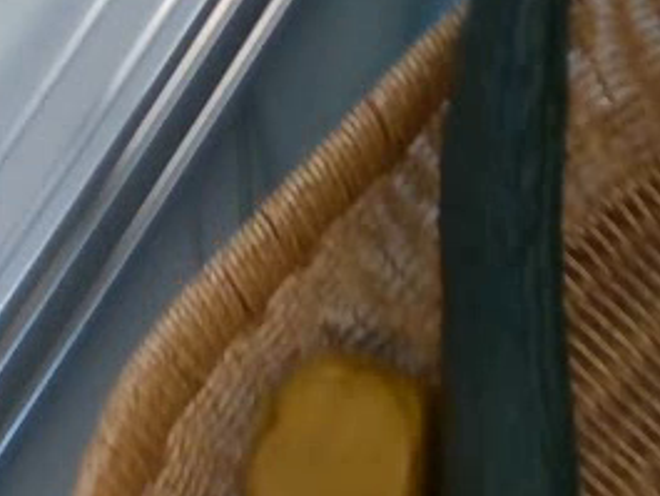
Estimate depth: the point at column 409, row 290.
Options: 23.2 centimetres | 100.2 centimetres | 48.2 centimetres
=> 48.2 centimetres
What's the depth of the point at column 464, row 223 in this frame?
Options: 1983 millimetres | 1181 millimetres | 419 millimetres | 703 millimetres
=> 419 millimetres
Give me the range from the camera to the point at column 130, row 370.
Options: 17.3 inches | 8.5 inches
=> 17.3 inches
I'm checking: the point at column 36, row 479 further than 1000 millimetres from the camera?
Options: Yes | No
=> No
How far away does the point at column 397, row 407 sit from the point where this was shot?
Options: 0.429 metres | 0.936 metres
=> 0.429 metres
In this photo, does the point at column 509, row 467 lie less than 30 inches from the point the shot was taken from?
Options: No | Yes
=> Yes
